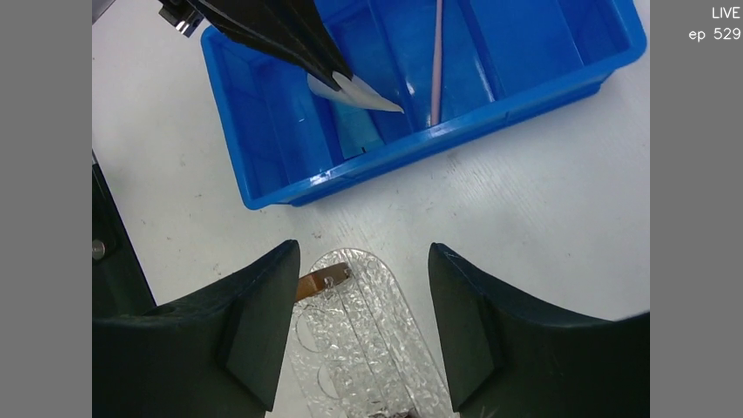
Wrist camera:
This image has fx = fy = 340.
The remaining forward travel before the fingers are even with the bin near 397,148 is 138 mm.
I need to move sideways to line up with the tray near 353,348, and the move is 14 mm to the left.
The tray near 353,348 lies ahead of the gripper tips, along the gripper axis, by 44 mm.
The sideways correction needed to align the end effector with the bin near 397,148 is 26 mm to the right.
